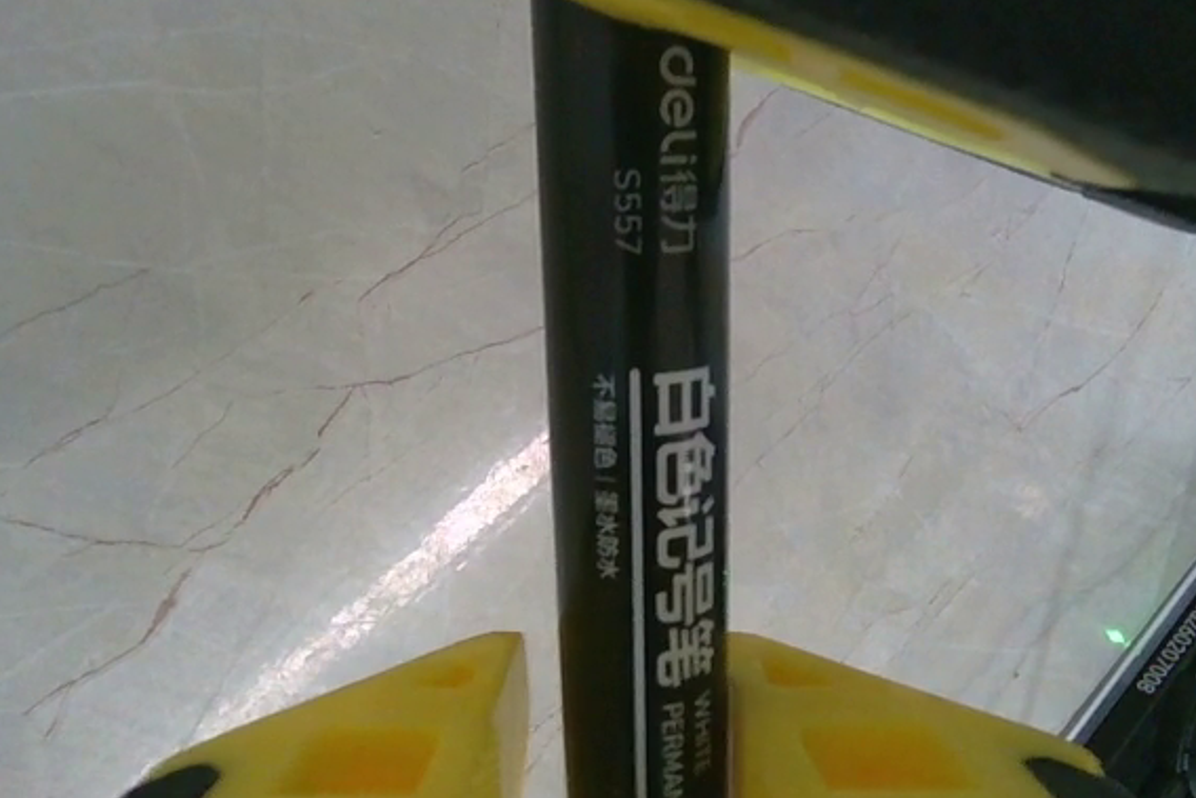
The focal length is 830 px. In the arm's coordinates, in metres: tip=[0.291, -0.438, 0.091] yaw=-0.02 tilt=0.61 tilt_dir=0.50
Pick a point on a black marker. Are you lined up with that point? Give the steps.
Black marker: pixel (632, 97)
Spot straight below the gripper: (616, 675)
Offset right in the image ≈ -0.007 m
Offset up in the image ≈ 0.061 m
Image right, in the arm's axes = (cos(yaw), sin(yaw)) = (cos(-0.02), sin(-0.02)) = (1.000, -0.020)
Image up, in the arm's axes = (-sin(yaw), cos(yaw)) = (0.020, 1.000)
Move = offset right × image right + offset up × image up = -0.007 × (1.000, -0.020) + 0.061 × (0.020, 1.000) = (-0.006, 0.061) m
Goal = tip + move = (0.291, -0.438) + (-0.006, 0.061) = (0.285, -0.377) m
Distance to move = √((-0.006)² + 0.061²) = 0.061 m
Lined up (within 0.02 m)? 0.061 ≥ 0.02, so no
